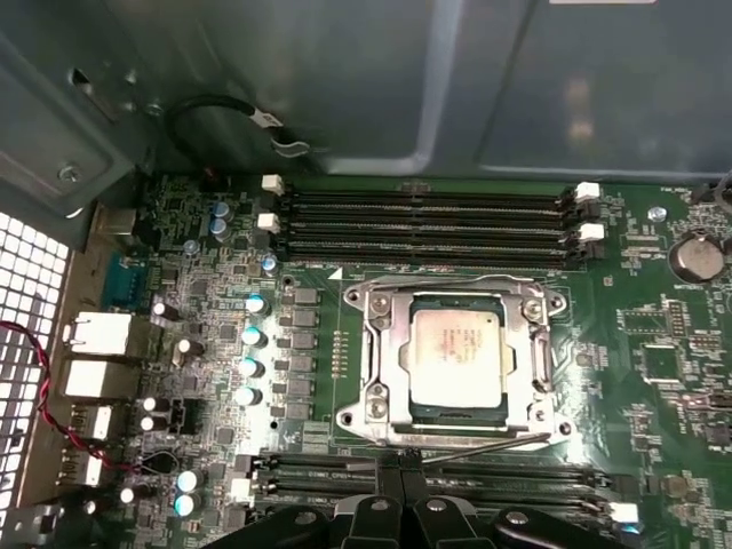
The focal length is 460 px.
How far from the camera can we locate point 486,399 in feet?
0.629

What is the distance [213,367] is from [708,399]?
212mm

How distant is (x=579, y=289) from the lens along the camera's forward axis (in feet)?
0.693

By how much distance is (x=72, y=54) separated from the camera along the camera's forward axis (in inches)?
5.63

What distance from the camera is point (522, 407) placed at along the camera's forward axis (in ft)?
0.627

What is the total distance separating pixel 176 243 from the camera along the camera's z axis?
0.225 meters

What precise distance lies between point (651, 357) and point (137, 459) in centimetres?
22.4

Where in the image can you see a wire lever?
[503,445]

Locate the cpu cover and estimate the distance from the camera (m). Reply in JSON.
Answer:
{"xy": [386, 344], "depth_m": 0.202}

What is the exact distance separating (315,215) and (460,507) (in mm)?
148

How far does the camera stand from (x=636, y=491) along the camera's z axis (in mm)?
187

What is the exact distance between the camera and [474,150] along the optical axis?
0.208 meters

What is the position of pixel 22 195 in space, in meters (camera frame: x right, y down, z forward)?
(-0.121, -0.030, 0.158)

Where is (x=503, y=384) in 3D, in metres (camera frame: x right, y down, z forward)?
(0.060, 0.045, 0.195)

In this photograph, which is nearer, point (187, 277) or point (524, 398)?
point (524, 398)

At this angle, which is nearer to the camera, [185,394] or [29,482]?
[29,482]

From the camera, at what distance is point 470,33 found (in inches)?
5.68

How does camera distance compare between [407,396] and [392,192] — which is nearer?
[407,396]

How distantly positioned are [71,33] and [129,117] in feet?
0.121
